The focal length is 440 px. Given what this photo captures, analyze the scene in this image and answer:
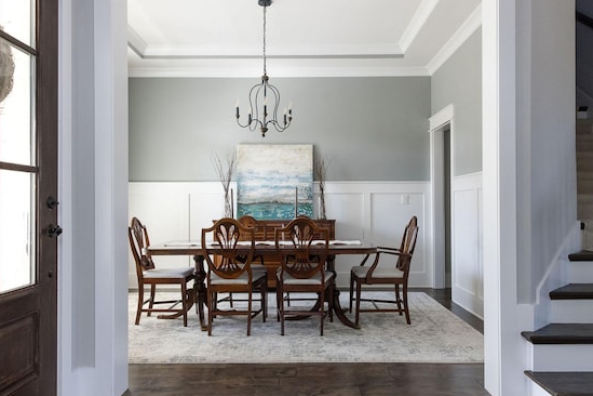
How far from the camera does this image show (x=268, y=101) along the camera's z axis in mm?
6106

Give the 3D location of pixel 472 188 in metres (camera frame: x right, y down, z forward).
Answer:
(1.86, -0.10, 4.59)

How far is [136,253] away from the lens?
395cm

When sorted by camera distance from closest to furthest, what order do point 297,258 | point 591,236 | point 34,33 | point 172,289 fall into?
point 34,33, point 591,236, point 297,258, point 172,289

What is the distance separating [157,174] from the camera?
20.0 feet

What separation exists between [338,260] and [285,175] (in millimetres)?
1377

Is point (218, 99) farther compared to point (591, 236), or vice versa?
point (218, 99)

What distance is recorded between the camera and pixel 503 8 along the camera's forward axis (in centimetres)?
241

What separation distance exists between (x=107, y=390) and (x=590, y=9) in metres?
5.11

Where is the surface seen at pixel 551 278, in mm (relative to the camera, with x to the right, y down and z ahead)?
(1434, 452, 2441)

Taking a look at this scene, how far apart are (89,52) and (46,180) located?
2.49ft

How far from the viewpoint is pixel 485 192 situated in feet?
8.38

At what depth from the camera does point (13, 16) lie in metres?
1.97

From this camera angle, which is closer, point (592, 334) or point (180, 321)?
point (592, 334)

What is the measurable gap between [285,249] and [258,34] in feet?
9.37

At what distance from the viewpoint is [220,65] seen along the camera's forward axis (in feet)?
19.5

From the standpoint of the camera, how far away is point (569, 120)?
2.45 m

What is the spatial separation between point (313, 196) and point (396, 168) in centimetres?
123

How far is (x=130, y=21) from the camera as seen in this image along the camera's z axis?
15.9ft

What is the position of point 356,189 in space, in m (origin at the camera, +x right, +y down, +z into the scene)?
(0.84, -0.11, 6.05)

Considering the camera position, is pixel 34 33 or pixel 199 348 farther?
pixel 199 348

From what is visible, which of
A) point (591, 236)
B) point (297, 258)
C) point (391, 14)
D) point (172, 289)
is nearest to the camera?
point (591, 236)

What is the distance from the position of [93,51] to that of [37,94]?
1.48 ft
